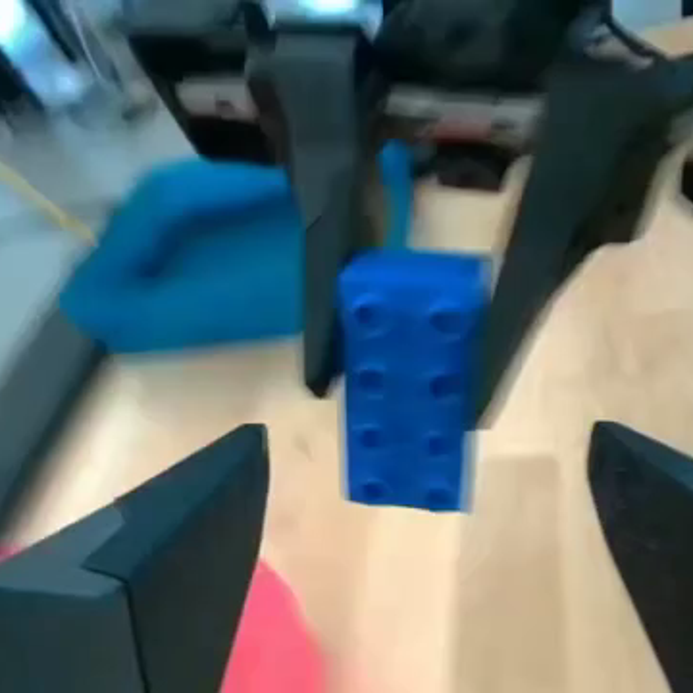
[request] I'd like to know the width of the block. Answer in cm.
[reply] 2.9
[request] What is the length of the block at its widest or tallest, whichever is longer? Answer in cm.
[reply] 6.2
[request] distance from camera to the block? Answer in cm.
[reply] 14.5
